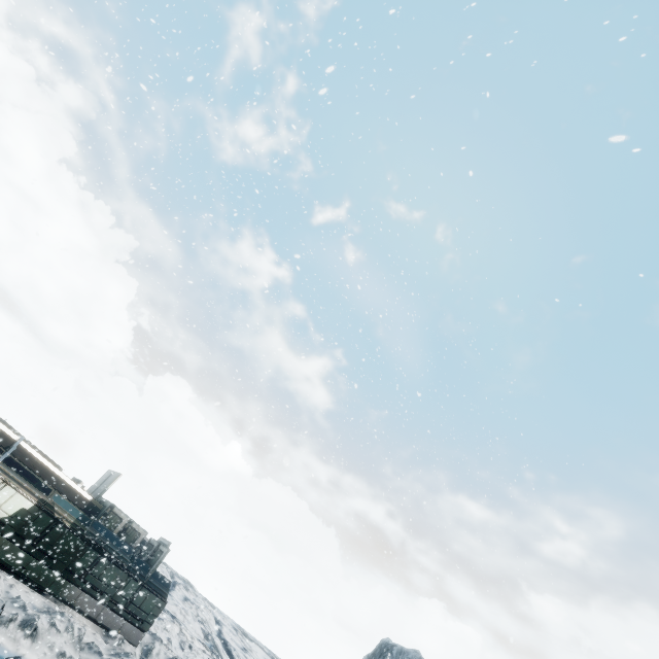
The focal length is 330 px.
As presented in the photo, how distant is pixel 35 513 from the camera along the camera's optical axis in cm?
1895

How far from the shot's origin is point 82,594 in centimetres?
1977

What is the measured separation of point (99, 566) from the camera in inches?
809

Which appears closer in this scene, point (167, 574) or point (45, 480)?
point (45, 480)

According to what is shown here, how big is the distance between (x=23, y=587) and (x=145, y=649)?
10077mm

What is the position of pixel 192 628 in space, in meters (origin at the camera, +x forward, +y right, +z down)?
(34.56, -14.42, 31.38)

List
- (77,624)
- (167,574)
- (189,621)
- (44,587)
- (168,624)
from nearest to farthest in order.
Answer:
(77,624) → (44,587) → (168,624) → (189,621) → (167,574)

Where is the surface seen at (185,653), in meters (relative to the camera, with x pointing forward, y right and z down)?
(27.91, -12.17, 27.43)

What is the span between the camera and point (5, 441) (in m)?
20.3

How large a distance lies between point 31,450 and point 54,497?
3769mm

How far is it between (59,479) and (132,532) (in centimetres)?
627

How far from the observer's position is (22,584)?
1795 cm

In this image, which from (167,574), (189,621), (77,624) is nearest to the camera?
(77,624)

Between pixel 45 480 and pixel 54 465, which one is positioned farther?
pixel 54 465

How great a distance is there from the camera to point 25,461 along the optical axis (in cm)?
2062

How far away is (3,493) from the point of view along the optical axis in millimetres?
18188

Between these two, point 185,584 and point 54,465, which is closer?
point 54,465

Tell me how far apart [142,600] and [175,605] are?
19.1 meters

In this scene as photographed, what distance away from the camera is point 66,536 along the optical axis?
1970cm

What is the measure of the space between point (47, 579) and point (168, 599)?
23.0 meters

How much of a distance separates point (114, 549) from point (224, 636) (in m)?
31.4

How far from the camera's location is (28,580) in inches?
719

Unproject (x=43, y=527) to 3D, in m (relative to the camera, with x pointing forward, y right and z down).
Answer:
(19.08, -16.54, 11.48)
